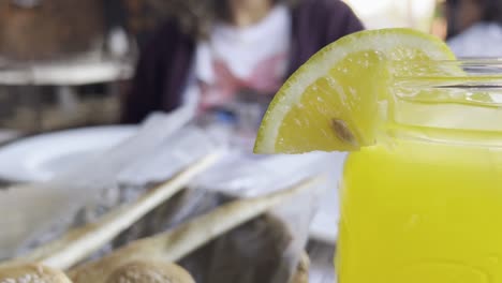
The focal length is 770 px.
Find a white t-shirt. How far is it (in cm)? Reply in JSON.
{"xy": [240, 60], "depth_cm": 139.3}
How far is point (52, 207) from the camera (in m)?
0.611
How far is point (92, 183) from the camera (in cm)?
63.3
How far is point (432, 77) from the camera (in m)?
0.393
